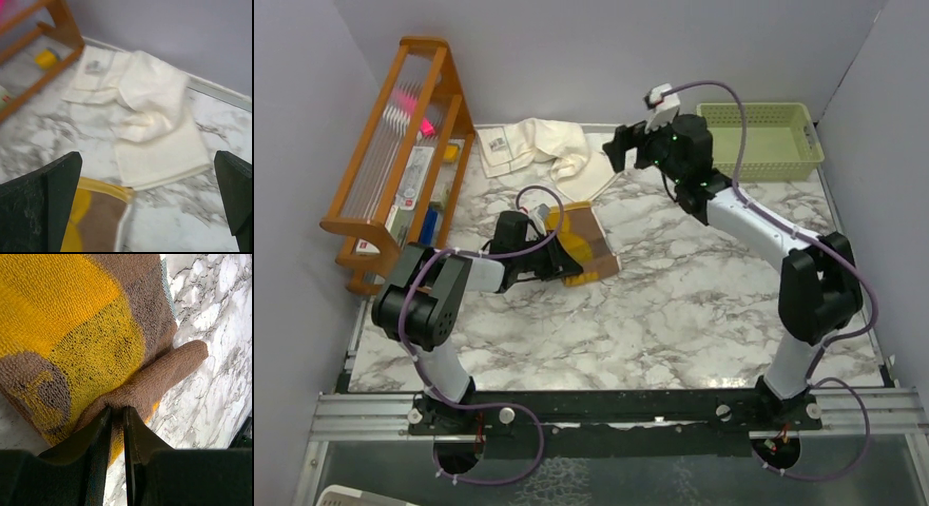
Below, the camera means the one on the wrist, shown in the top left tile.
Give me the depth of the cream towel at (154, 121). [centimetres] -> 44.5 centimetres.
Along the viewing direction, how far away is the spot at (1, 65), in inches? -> 24.1 inches.
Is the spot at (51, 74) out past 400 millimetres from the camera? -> Yes.
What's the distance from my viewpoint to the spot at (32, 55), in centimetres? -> 61.3 centimetres.
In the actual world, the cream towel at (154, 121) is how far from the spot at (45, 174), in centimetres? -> 35.1 centimetres.
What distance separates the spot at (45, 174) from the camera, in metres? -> 0.107 metres.
